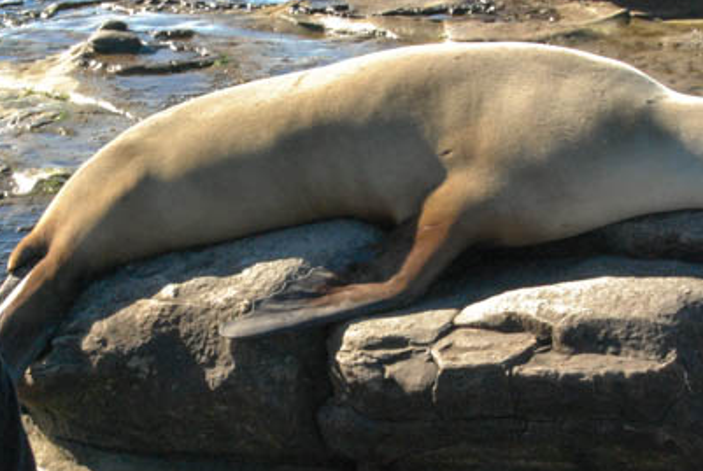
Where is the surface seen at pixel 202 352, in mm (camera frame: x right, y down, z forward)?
(-508, 400, 4337)

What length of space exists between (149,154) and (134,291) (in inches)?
24.8

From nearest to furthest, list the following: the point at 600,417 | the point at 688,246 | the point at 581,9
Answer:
the point at 600,417, the point at 688,246, the point at 581,9

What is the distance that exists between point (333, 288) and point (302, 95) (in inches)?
37.0

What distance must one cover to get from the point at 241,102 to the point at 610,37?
612 cm

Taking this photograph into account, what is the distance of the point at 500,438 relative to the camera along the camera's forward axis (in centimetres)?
379

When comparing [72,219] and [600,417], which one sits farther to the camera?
[72,219]

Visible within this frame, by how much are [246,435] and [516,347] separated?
3.31 feet

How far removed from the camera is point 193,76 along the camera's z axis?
9312 mm

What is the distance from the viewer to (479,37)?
1055cm

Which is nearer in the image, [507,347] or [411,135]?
[507,347]

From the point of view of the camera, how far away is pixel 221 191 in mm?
4845

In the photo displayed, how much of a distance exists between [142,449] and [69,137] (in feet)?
12.5

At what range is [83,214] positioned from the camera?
4970 mm

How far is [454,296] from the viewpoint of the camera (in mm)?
4270

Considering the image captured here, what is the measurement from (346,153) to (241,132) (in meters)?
0.43

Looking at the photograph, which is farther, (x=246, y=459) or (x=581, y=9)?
(x=581, y=9)

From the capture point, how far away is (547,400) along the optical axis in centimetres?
369

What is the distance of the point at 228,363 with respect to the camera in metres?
4.26

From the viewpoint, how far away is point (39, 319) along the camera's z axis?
15.5 ft

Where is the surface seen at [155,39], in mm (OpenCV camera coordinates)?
(-1627, -1624, 10631)

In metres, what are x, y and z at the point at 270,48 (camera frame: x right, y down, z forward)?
(-0.64, -1.49, 10.22)

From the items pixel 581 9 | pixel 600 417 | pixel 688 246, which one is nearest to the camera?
pixel 600 417
